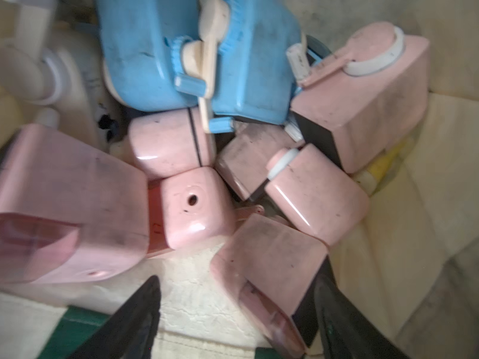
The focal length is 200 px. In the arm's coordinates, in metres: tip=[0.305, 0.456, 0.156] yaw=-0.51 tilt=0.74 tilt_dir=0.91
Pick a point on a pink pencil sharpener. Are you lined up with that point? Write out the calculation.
Pink pencil sharpener: at (51, 222)
Spot straight below the gripper: (226, 270)
Gap right in the picture ≈ -0.087 m
Gap up in the picture ≈ 0.028 m
Picture right, in the arm's axes = (cos(yaw), sin(yaw)) = (cos(-0.51), sin(-0.51)) = (0.873, -0.488)
Picture up, in the arm's axes = (-sin(yaw), cos(yaw)) = (0.488, 0.873)
Move = gap right × picture right + gap up × picture up = -0.087 × (0.873, -0.488) + 0.028 × (0.488, 0.873) = (-0.062, 0.067) m
Target = tip + move = (0.305, 0.456) + (-0.062, 0.067) = (0.243, 0.523) m
Length of the move = √((-0.062)² + 0.067²) = 0.091 m
Lined up (within 0.02 m)? 0.091 ≥ 0.02, so no
